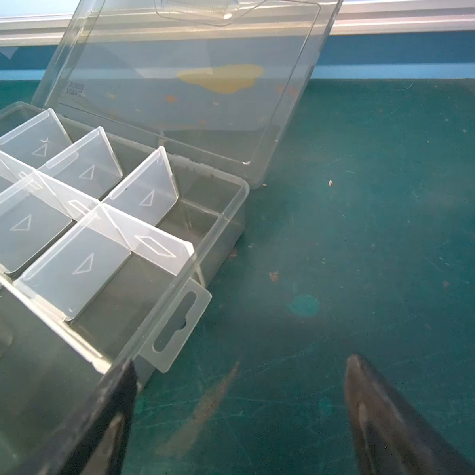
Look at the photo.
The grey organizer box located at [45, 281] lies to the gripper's left.
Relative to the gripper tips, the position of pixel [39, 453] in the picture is lower.
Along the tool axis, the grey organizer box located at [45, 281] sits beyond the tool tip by 62 millimetres.
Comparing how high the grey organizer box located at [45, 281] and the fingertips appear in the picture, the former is higher.
